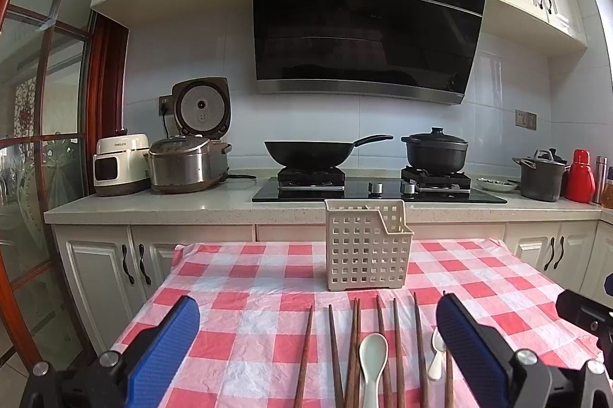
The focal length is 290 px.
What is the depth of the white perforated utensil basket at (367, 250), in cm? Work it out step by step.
Real size: about 14.6 cm
Edges: (325, 245), (411, 243)
Size in the image = sqrt((411 - 325)^2 + (245 - 243)^2) = 86 px
Distance from the camera = focal length * real size / size in the image = 290 * 14.6 / 86 = 49.2 cm
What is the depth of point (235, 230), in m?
0.71
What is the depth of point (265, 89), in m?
1.07
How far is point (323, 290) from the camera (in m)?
0.49
